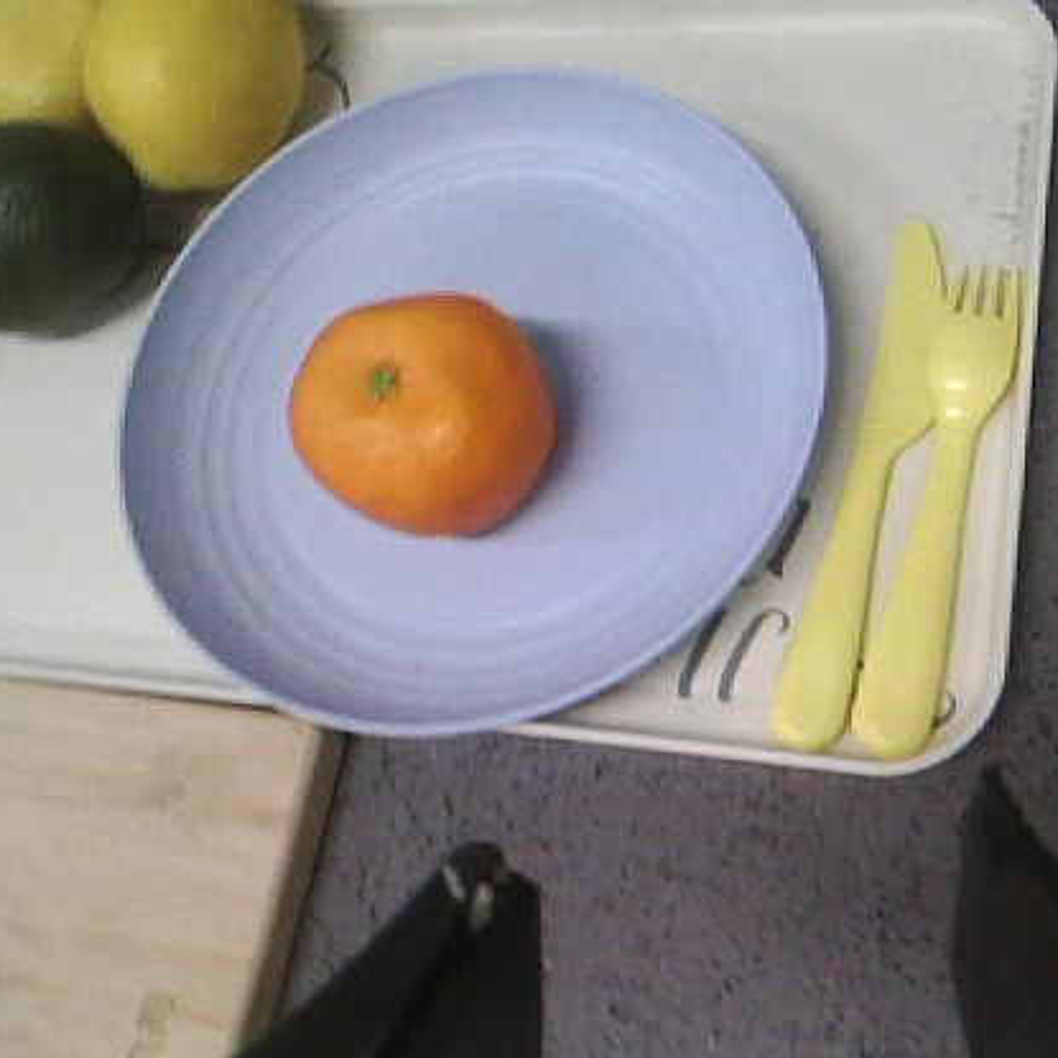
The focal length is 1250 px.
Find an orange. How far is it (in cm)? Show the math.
Pixel: (424, 419)
Edge pixels: (289, 414), (554, 414)
Span in pixels = 554 - 289 = 265 px
Real span ≈ 7.3 cm
Distance = focal length · real span / span in pixels = 1250 · 7.3 / 265 = 34.4 cm
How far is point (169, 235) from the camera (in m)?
0.447
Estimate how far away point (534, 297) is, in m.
0.412
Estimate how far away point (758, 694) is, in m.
0.356
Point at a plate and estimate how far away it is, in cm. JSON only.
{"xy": [582, 202], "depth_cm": 41.9}
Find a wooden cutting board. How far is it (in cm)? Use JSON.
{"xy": [113, 847], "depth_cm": 37.0}
